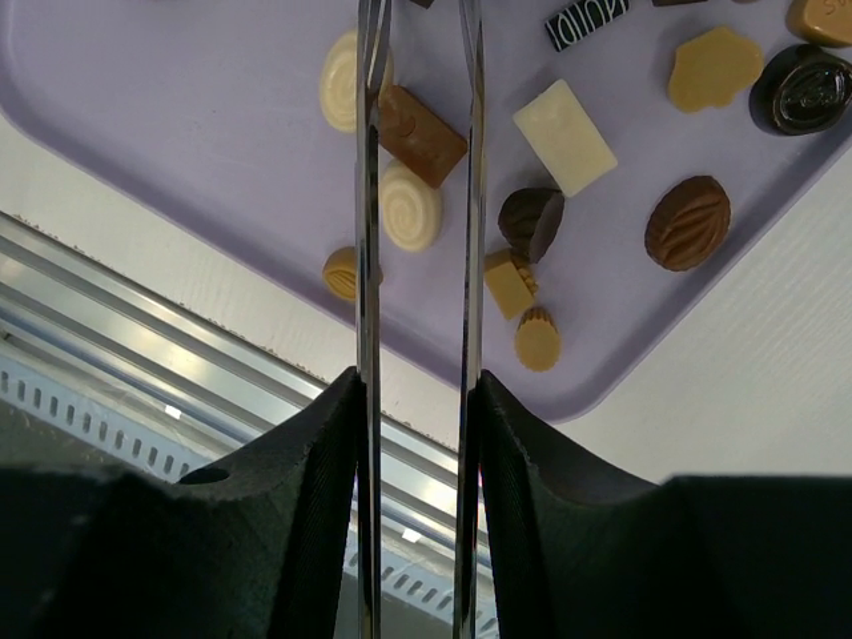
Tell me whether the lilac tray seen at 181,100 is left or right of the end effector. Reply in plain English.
The lilac tray seen at 181,100 lies to the gripper's left.
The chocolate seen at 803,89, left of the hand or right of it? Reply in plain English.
Relative to my fingers, the chocolate seen at 803,89 is on my right.
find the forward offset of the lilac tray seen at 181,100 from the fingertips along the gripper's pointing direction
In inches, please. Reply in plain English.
The gripper's remaining advance to be level with the lilac tray seen at 181,100 is 5.0 in.
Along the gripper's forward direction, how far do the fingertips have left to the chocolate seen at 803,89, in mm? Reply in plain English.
Moving straight along its axis, the tool tip reaches the level of the chocolate seen at 803,89 after 79 mm.
